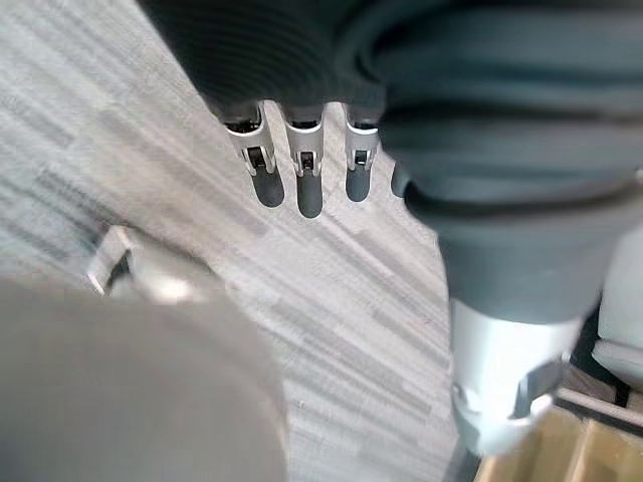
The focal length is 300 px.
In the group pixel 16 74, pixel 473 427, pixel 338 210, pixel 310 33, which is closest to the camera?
pixel 310 33

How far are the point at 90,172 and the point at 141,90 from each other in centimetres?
14.8

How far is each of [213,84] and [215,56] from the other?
0.010m

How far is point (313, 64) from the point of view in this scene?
0.065 metres

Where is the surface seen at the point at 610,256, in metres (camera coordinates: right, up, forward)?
(0.052, -0.001, 0.056)

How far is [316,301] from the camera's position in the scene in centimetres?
64.5

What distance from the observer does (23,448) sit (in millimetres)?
139

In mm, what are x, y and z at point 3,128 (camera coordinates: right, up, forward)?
(-442, 164, 405)

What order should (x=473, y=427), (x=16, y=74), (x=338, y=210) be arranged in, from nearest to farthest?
(x=473, y=427) < (x=16, y=74) < (x=338, y=210)

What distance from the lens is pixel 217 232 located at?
54.0 centimetres

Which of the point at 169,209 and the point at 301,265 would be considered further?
the point at 301,265

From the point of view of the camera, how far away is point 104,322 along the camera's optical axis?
0.453 feet

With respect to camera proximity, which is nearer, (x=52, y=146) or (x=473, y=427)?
(x=473, y=427)

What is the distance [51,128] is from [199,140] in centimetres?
19.4

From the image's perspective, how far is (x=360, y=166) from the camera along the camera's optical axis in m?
0.155

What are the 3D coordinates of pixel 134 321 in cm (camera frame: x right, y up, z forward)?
(-9.7, -3.6, 15.1)

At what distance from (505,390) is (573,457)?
84.7 centimetres

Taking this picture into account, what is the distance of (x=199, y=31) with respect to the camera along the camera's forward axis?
6.2cm

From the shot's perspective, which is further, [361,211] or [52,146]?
[361,211]

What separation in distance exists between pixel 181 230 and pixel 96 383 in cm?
37.7

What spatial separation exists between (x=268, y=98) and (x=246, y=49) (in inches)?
0.72

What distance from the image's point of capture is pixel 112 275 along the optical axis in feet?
1.484

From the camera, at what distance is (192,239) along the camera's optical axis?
520mm
